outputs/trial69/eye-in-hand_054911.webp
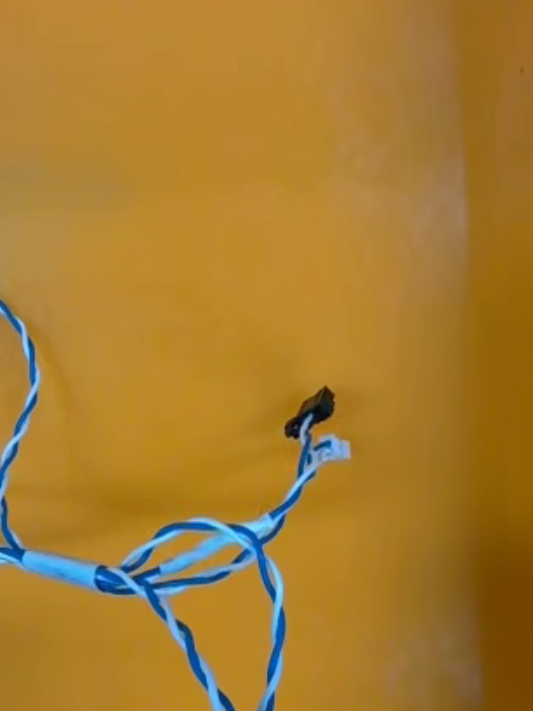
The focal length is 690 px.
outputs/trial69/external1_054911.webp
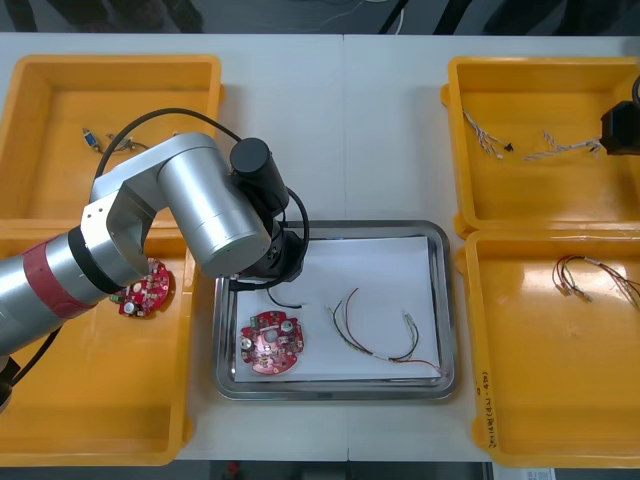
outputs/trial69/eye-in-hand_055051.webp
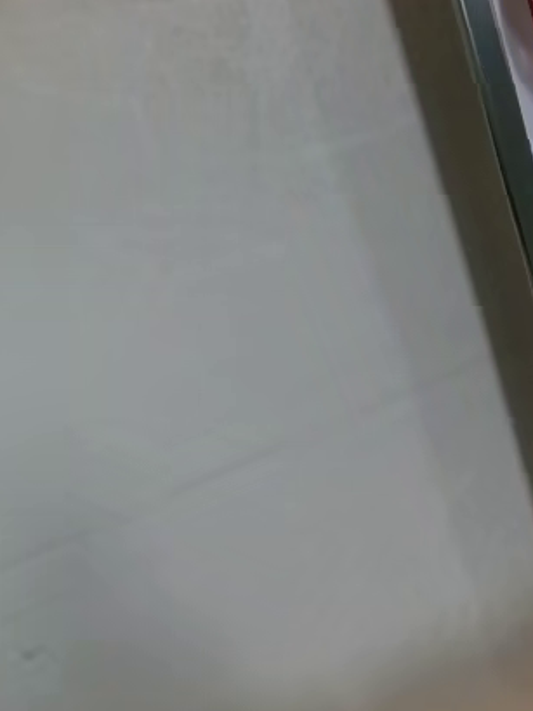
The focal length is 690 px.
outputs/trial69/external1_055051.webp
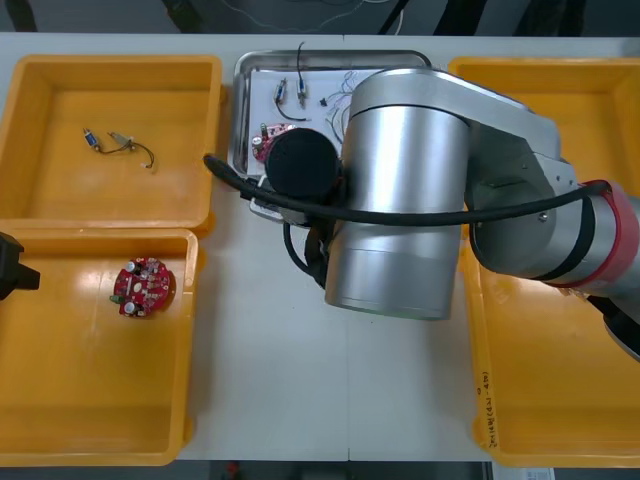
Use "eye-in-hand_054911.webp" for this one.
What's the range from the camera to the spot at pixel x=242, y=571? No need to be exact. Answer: I'd estimate 177 millimetres.
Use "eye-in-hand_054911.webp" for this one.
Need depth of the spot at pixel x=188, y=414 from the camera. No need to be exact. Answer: Roughly 172 millimetres from the viewpoint.
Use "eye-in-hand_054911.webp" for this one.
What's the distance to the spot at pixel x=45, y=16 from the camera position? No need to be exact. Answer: I'd estimate 161 millimetres.
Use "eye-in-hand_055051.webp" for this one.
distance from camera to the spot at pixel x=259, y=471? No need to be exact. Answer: Estimated at 255 millimetres.
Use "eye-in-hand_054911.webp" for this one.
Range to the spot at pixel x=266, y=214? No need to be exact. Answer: It's 169 millimetres away.
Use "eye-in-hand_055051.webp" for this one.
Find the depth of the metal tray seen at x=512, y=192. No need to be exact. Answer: The camera is 244 millimetres from the metal tray seen at x=512, y=192.
